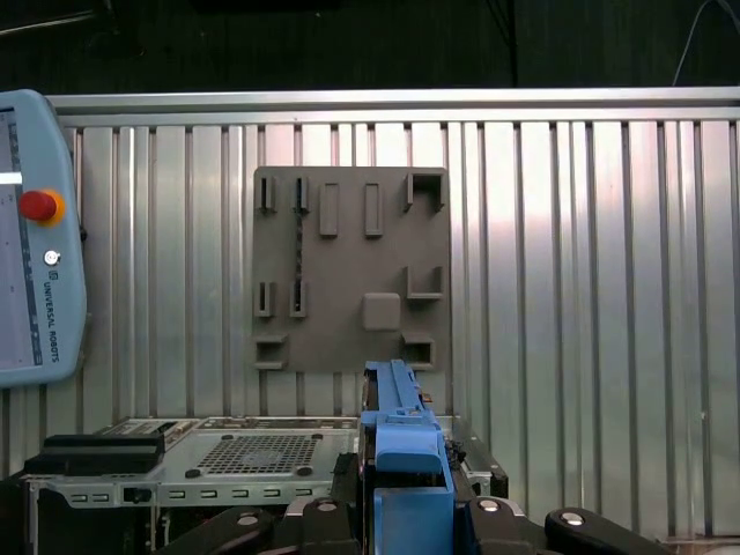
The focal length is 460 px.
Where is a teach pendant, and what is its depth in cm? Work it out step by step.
Position in the image: (36, 231)
Edges: (43, 96), (43, 383)
Apparent span = 383 - 96 = 287 px
Actual span ~ 28.7 cm
Depth = focal length * actual span / apparent span = 460 * 28.7 / 287 = 46.0 cm
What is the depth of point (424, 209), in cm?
48.7
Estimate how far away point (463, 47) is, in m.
1.314
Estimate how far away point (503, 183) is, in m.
0.495
